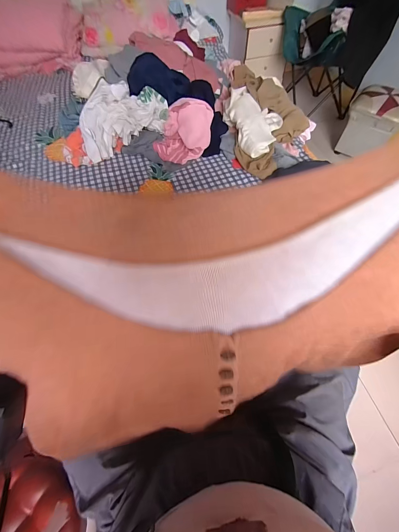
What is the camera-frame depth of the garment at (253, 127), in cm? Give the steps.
Edge pixels: (225, 100), (274, 142)
Physical size parallel to the image plane ~ 23.5 cm
Size in the image = sqrt((274 - 225)**2 + (142 - 100)**2) = 65 px
Focal length ~ 230 px
Depth = focal length * physical size / size in the image = 230 * 23.5 / 65 = 83.2 cm
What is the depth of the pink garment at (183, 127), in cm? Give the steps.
Edge pixels: (182, 98), (182, 165)
Physical size parallel to the image plane ~ 23.6 cm
Size in the image = 165 - 98 = 67 px
Depth = focal length * physical size / size in the image = 230 * 23.6 / 67 = 81.0 cm
